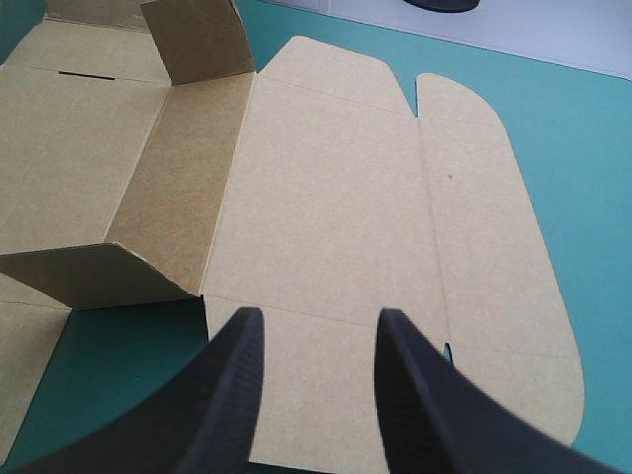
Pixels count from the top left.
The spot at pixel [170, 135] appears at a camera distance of 45.9 cm.
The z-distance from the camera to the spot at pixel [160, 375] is 32.4 cm.
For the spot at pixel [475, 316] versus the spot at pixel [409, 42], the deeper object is the spot at pixel [409, 42].
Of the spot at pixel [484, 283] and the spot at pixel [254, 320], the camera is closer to the spot at pixel [254, 320].
